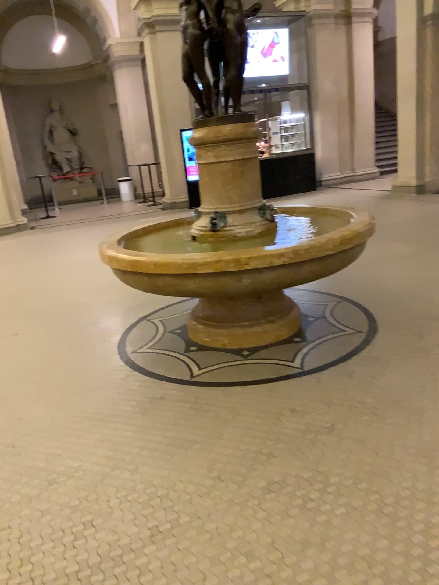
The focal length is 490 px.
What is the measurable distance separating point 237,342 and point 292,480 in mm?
1360

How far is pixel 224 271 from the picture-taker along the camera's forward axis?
2682 mm

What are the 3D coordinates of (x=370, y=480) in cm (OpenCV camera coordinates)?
(62, 79, 198)

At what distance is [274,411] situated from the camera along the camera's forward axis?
256 cm

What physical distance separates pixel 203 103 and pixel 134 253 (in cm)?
115

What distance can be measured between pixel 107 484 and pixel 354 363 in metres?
1.62

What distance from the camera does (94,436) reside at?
2508mm

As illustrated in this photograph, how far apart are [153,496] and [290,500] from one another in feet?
1.87

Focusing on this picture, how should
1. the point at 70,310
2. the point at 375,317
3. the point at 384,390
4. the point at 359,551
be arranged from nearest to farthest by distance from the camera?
the point at 359,551, the point at 384,390, the point at 375,317, the point at 70,310

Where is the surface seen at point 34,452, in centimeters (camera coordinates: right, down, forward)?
(-92, 83, 243)

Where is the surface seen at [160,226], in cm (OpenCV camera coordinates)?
(-51, -52, 422)

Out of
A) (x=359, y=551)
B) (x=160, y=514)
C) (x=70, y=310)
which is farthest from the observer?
(x=70, y=310)

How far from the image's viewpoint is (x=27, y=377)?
10.9 feet

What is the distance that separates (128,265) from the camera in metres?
2.93

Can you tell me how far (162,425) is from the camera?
255 cm

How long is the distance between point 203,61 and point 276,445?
7.87ft

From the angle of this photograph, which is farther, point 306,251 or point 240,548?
point 306,251

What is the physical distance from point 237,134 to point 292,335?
4.67ft

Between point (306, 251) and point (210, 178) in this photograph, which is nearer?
point (306, 251)

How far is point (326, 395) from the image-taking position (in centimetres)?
265

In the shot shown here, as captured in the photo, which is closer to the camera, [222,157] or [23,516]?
[23,516]

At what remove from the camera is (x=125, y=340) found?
3.73 metres

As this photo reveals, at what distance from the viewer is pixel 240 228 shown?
3.34 m
